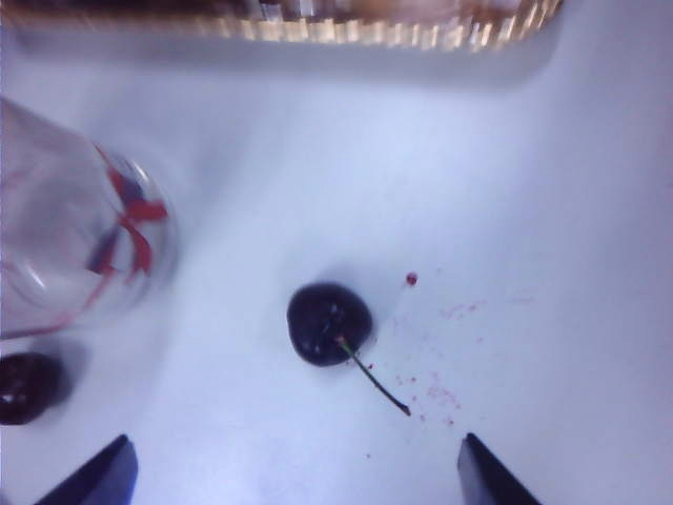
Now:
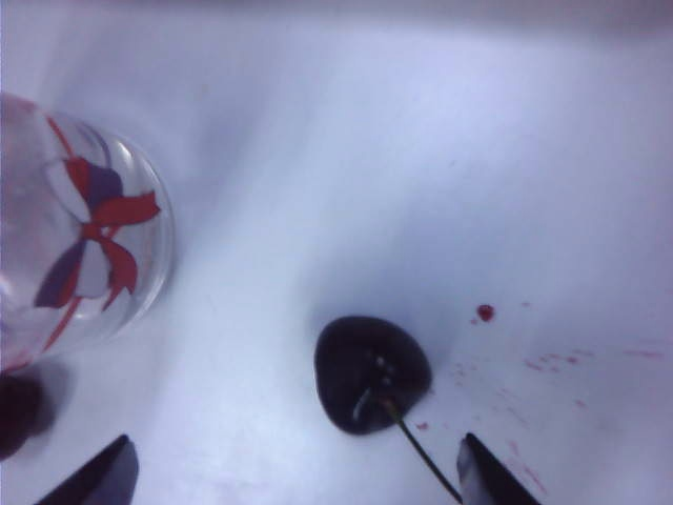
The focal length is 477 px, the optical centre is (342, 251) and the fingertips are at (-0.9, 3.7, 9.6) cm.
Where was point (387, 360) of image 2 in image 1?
[339, 306]
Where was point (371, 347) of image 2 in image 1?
[328, 299]
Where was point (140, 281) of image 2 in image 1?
[152, 265]
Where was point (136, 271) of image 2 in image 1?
[150, 257]
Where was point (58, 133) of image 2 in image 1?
[101, 153]
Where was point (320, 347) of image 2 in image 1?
[291, 304]
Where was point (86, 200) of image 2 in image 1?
[122, 198]
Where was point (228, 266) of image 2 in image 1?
[220, 255]
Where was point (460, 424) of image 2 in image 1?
[397, 362]
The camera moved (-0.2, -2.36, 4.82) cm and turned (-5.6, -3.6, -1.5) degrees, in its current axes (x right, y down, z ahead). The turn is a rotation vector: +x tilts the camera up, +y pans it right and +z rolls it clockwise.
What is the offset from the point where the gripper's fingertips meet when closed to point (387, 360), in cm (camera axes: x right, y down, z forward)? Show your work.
In image 1: (339, 306)
Lens distortion: small
With the camera's turn undone = (339, 306) rotated by (5.6, 3.6, 1.5) degrees = (368, 259)
Parallax in y = 259 − 360 = -101 px
Pixels from centre = 259 − 251 = 8 px
Depth = (focal length × move down − pixels from centre × move ahead) ÷ parallax = (477 × (-2.36) − 8 × 4.82) ÷ (-101) = (-1125.72 − 38.56) ÷ (-101) = -1164.28 ÷ (-101) = 11.5 cm
Right of the camera = (x − centre x) × depth ÷ focal length = (387 − 342) × 11.5 ÷ 477 = 1.1 cm
Down from the camera = (y − centre y) × depth ÷ focal length = (360 − 251) × 11.5 ÷ 477 = 2.6 cm
From the fingertips = (right, down, depth) − fingertips = (1.1, 2.6, 11.5) − (-0.9, 3.7, 9.6) = (2.0, -1.1, 1.9) cm
Would the fingertips close on that exact spot? no
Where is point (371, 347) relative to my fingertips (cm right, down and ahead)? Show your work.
In image 1: (328, 299)
Lens distortion: small
With the camera's turn undone = (328, 299) rotated by (5.6, 3.6, 1.5) degrees = (357, 252)
Parallax in y = 252 − 347 = -95 px
Pixels from centre = 252 − 251 = 1 px
Depth = (focal length × move down − pixels from centre × move ahead) ÷ parallax = (477 × (-2.36) − 1 × 4.82) ÷ (-95) = (-1125.72 − 4.82) ÷ (-95) = -1130.54 ÷ (-95) = 11.9 cm
Right of the camera = (x − centre x) × depth ÷ focal length = (371 − 342) × 11.9 ÷ 477 = 0.7 cm
Down from the camera = (y − centre y) × depth ÷ focal length = (347 − 251) × 11.9 ÷ 477 = 2.4 cm
From the fingertips = (right, down, depth) − fingertips = (0.7, 2.4, 11.9) − (-0.9, 3.7, 9.6) = (1.6, -1.3, 2.3) cm
Would the fingertips close on that exact spot? no
